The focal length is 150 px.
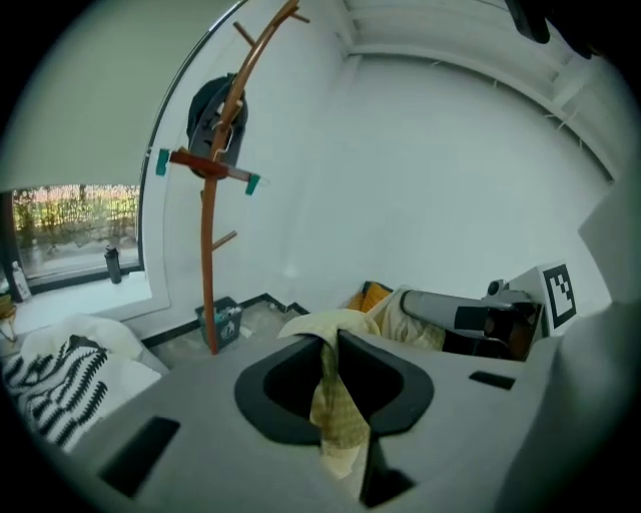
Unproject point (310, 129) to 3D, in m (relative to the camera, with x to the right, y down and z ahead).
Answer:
(-0.113, -1.031, 1.004)

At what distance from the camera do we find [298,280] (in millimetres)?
1331

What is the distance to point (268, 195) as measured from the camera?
1.00m

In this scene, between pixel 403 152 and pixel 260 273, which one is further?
pixel 260 273

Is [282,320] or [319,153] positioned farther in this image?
[282,320]

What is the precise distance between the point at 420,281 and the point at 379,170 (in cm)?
82.7

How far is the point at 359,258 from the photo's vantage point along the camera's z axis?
1.10 m

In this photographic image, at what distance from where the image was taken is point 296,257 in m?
1.30

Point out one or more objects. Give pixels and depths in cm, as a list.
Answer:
- coat stand (207,262): 38.0 cm

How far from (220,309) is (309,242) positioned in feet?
2.64

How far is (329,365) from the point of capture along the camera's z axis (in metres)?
0.10

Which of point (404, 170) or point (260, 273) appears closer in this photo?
point (404, 170)

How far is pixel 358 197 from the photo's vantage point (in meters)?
1.04

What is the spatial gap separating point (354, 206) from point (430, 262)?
2.159ft

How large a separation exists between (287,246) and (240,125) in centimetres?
106.8

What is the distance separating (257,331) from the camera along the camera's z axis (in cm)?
107.0

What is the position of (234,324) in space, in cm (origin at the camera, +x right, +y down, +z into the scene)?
(-58.4, 43.0, 85.5)

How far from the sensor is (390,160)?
910 mm
